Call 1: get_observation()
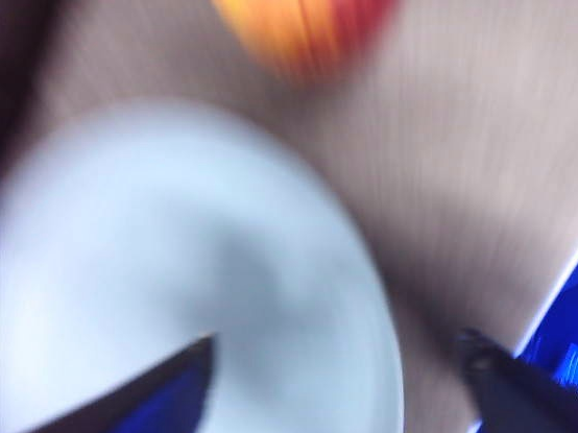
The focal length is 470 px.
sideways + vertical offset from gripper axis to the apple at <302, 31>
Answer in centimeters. left by 1.3 and up by 8.5
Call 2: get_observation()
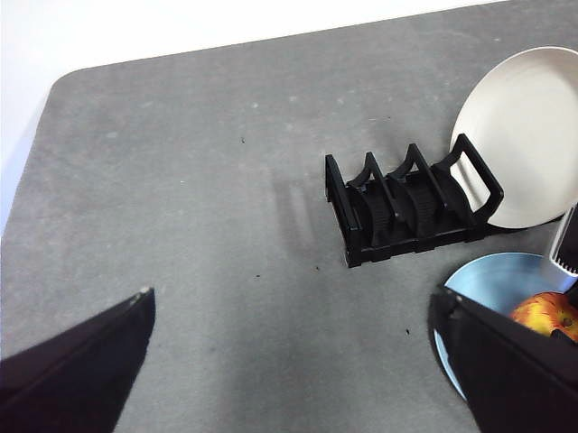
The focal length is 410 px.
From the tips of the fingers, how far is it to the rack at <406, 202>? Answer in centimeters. 42.1
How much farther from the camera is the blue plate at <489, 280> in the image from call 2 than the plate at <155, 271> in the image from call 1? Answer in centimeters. 25.6
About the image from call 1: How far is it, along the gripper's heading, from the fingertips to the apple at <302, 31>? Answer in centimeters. 6.1
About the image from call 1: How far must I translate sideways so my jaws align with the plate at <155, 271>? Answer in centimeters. left by 8.1
